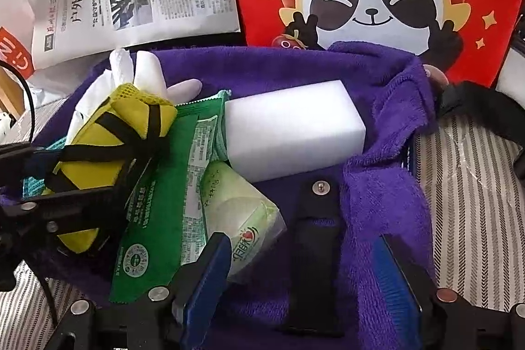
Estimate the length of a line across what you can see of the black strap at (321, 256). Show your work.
Actual size: about 2.6 cm
Opposite edges: (290, 256), (340, 256)
Size in pixels = 340 - 290 = 50 px
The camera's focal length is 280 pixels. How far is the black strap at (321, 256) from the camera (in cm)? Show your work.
Distance from the camera = focal length * actual size / size in pixels = 280 * 2.6 / 50 = 14.6 cm
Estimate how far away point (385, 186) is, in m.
0.138
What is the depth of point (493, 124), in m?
0.193
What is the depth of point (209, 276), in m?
0.086
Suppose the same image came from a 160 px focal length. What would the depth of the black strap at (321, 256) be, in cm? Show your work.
Distance from the camera = focal length * actual size / size in pixels = 160 * 2.6 / 50 = 8.3 cm
